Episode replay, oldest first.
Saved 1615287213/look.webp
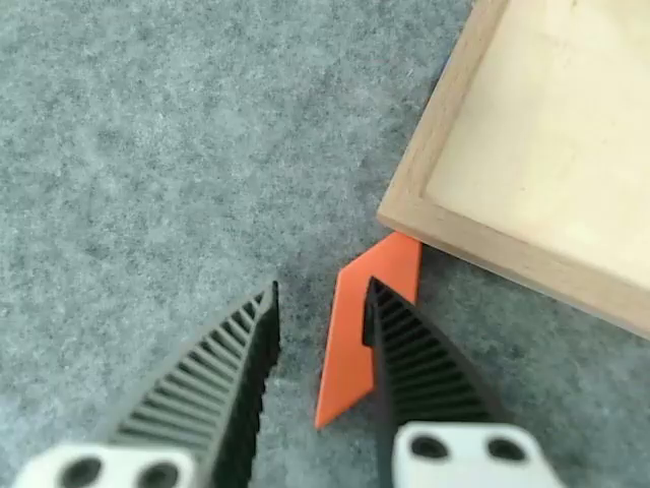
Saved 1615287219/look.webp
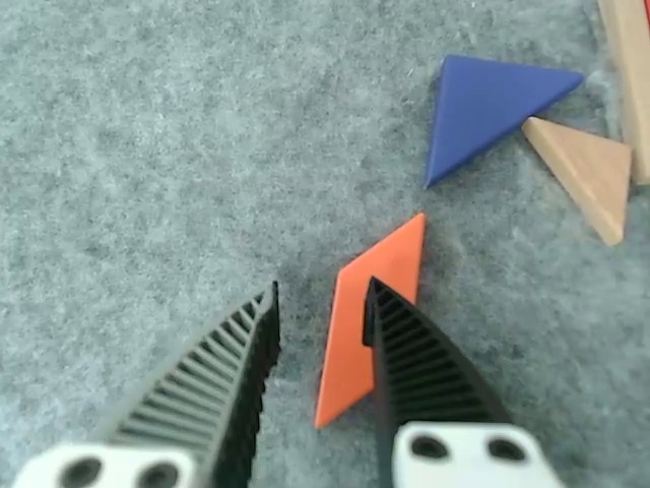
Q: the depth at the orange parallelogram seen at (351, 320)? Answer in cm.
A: 14.2 centimetres.
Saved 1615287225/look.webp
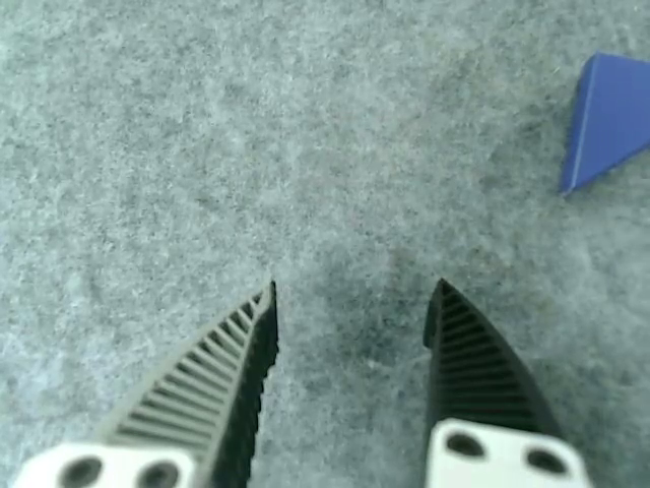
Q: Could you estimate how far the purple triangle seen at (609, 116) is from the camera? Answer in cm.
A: 14.6 centimetres.
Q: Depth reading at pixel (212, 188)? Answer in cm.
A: 16.7 centimetres.
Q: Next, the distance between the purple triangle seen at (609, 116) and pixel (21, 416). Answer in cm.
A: 21.9 centimetres.
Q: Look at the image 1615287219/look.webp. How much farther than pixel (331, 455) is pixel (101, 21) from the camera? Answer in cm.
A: 3.9 centimetres.
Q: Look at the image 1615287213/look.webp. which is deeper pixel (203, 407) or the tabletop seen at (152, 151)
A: The tabletop seen at (152, 151).
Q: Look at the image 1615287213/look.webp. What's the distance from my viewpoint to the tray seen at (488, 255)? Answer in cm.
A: 14.1 centimetres.
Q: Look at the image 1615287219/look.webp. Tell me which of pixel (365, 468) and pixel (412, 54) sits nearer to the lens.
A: Pixel (365, 468).
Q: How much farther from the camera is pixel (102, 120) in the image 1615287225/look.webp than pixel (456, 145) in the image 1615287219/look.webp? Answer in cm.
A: 2.4 centimetres.
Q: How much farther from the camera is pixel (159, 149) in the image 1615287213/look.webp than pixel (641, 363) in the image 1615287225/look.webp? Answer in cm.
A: 3.1 centimetres.
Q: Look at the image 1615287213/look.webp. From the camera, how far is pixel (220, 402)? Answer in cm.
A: 8.8 centimetres.
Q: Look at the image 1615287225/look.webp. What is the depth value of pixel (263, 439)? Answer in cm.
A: 14.7 centimetres.
